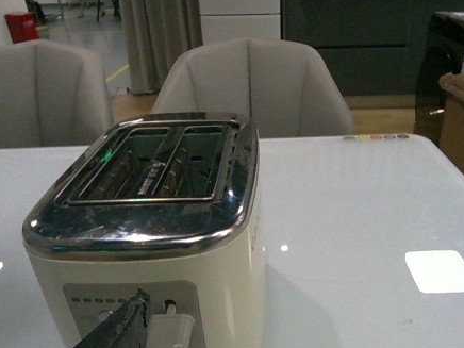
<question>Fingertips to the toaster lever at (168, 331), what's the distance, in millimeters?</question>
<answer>172 mm</answer>
